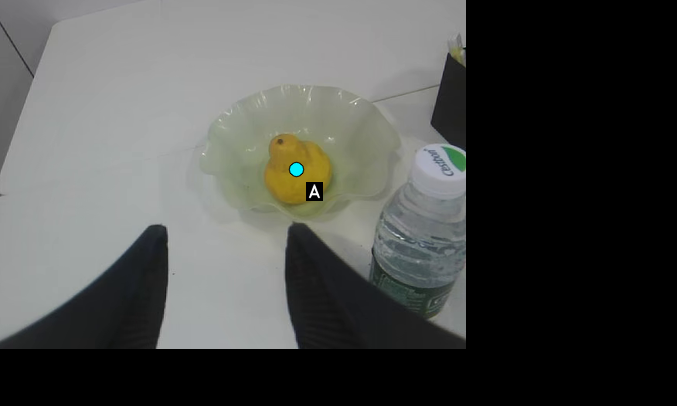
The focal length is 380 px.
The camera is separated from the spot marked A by three hundred ninety-nine millimetres.
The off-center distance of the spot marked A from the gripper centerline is seventy-seven millimetres to the right.
